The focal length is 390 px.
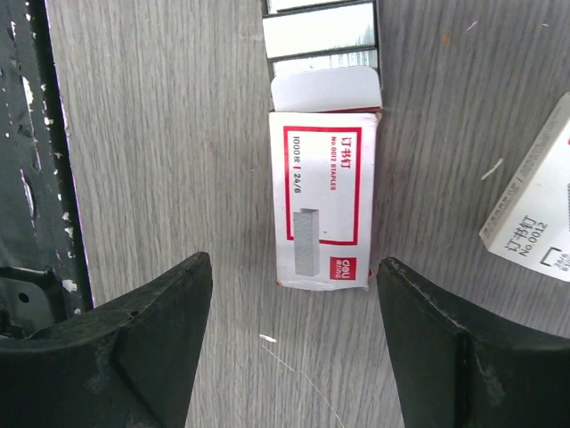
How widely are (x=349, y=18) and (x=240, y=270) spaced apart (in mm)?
112

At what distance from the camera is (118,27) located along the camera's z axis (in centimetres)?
14.9

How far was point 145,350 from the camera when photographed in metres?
0.09

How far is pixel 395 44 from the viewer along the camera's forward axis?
0.13 m

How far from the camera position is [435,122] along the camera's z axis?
134 millimetres

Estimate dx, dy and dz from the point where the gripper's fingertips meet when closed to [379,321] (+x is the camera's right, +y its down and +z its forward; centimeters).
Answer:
(3.9, 2.8, 2.0)

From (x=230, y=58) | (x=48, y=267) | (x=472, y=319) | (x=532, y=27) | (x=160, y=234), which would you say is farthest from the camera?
(x=48, y=267)

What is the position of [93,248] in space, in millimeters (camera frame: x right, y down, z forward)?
(-93, 17, 192)

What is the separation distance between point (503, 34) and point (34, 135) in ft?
0.63

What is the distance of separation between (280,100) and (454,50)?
2.36 inches

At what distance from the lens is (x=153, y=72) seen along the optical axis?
152 mm

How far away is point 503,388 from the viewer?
5.8 cm

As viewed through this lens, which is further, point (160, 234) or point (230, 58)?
point (160, 234)

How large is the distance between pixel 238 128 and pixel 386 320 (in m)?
0.09

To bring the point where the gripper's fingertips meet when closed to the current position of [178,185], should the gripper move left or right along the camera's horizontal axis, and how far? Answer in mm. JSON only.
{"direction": "left", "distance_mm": 49}

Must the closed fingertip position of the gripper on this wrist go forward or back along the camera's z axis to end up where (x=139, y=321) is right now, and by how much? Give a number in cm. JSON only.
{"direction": "back", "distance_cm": 6.3}

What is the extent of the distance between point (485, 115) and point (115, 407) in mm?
136

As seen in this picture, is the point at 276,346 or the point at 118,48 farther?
the point at 276,346

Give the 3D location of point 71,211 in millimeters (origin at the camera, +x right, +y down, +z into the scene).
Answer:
(-102, -1, 188)

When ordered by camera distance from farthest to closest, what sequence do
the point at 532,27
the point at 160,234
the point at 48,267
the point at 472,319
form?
the point at 48,267 > the point at 160,234 > the point at 532,27 > the point at 472,319

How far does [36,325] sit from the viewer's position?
209 millimetres

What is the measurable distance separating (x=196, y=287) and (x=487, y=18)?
0.13 meters

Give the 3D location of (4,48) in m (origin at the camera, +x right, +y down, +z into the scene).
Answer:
(-0.116, -0.068, 0.164)

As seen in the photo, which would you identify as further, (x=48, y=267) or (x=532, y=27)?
(x=48, y=267)

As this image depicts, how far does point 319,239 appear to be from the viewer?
142 millimetres

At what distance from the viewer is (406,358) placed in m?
0.11

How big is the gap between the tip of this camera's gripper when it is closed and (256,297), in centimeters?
4.0
